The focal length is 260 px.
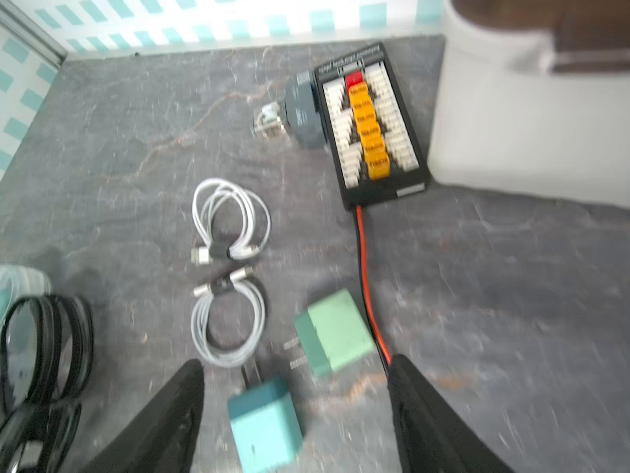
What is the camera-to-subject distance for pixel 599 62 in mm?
90

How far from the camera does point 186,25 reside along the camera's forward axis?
0.36 meters

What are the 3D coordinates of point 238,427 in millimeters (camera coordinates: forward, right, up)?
(180, -54, -122)

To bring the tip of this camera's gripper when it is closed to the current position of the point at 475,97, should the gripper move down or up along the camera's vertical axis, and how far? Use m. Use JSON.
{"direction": "up", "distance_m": 0.107}

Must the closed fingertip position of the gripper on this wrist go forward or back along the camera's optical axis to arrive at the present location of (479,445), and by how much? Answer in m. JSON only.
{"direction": "back", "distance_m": 0.029}

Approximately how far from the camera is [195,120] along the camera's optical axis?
0.31m

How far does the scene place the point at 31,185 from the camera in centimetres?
35.5

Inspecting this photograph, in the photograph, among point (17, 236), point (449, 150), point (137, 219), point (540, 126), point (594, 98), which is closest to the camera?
point (594, 98)

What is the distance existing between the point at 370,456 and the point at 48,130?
1.918ft

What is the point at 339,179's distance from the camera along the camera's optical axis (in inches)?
8.73

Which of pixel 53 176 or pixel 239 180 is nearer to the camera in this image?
pixel 239 180

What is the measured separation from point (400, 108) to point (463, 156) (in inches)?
3.12

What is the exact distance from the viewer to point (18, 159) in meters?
0.38

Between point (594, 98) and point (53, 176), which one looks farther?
point (53, 176)

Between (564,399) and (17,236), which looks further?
(17,236)

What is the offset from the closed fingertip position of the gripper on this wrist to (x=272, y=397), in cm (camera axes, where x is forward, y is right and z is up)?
(8.5, -2.2, -5.4)

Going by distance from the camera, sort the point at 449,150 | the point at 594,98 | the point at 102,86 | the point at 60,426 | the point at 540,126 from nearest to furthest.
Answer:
the point at 594,98, the point at 540,126, the point at 449,150, the point at 60,426, the point at 102,86

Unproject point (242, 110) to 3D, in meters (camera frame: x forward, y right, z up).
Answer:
(0.293, -0.084, 0.135)

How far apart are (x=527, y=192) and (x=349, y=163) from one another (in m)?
0.13

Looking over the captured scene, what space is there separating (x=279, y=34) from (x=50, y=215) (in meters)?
0.38

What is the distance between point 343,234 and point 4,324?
0.35 metres

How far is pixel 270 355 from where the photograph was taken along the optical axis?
0.705 ft

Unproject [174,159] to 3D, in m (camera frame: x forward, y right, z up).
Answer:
(0.298, -0.168, 0.085)

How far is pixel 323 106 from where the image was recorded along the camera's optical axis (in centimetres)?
24.4

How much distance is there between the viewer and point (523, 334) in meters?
0.18

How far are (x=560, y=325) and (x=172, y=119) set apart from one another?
40.9cm

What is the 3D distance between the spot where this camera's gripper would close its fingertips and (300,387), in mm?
123
